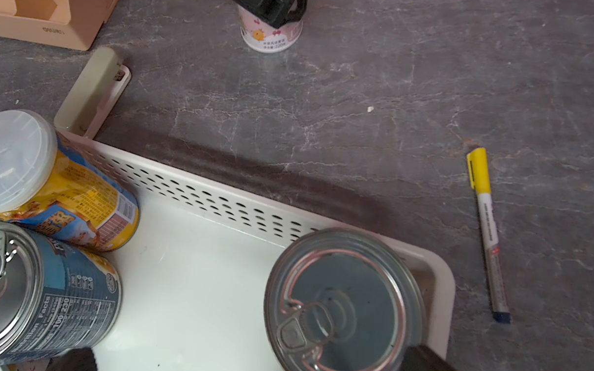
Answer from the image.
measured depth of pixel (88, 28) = 379 millimeters
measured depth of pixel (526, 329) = 295 millimeters
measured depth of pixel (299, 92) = 372 millimeters
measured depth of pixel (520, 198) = 333 millimeters
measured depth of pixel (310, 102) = 367 millimeters
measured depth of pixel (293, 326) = 186 millimeters
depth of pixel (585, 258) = 316 millimeters
